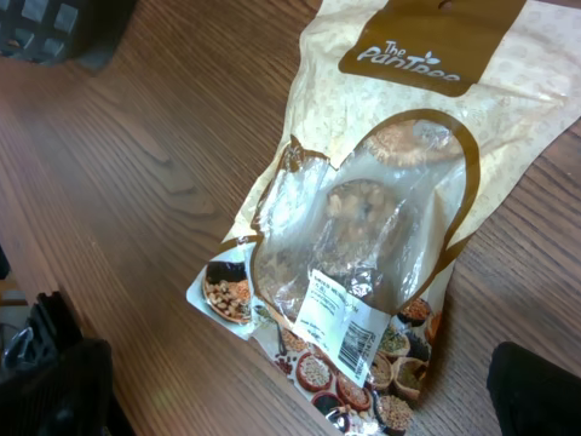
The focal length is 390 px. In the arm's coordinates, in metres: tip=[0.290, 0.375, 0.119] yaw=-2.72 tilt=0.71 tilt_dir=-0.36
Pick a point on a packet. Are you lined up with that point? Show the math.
Packet: at (442, 86)
Going straight down, the gripper lands at: (419, 300)
Offset right in the image ≈ 0.012 m
Offset up in the image ≈ 0.099 m
Image right, in the arm's axes = (cos(yaw), sin(yaw)) = (cos(-2.72), sin(-2.72)) = (-0.912, -0.409)
Image up, in the arm's axes = (-sin(yaw), cos(yaw)) = (0.409, -0.912)
Move = offset right · image right + offset up · image up = 0.012 · (-0.912, -0.409) + 0.099 · (0.409, -0.912) = (0.030, -0.095) m
Target = tip + move = (0.290, 0.375) + (0.030, -0.095) = (0.320, 0.280) m
Distance to move = √(0.030² + (-0.095)²) = 0.100 m
Lined up (within 0.02 m)? 0.100 ≥ 0.02, so no
